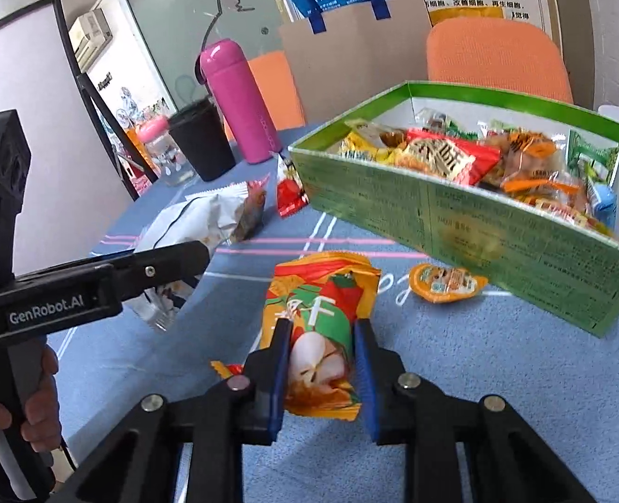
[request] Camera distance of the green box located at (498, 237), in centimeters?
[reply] 13.5 cm
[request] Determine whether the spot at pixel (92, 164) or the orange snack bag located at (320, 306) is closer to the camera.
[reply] The orange snack bag located at (320, 306)
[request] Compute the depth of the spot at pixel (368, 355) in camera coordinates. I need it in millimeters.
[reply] 90 mm
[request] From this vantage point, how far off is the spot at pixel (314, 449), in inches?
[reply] 5.1 in
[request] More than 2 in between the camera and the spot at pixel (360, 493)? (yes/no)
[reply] Yes
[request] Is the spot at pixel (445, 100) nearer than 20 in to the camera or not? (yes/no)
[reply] Yes
